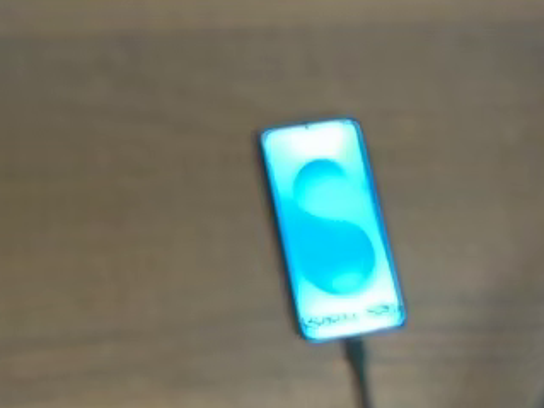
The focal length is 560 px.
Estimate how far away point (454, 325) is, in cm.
40.1
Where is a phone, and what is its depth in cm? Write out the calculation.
Pixel: (335, 241)
Edges: (307, 123), (355, 334)
Apparent size = √((355 − 307)² + (334 − 123)²) = 216 px
Real size ≈ 15.9 cm
Depth = focal length × real size ÷ apparent size = 560 × 15.9 ÷ 216 = 41.2 cm
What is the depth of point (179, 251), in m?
0.40
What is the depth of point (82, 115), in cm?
41.8
